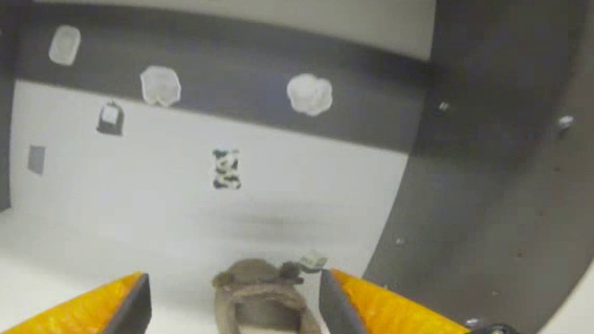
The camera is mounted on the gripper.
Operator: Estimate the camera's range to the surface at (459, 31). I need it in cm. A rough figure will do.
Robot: 29 centimetres
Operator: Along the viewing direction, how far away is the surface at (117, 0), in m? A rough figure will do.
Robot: 0.29 metres
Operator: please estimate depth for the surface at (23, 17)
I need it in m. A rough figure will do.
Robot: 0.27 metres
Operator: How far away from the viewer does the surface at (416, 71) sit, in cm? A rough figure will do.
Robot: 35 centimetres
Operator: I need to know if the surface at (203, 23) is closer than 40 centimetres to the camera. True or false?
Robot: true
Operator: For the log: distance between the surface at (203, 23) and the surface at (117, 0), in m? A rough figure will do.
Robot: 0.11 metres
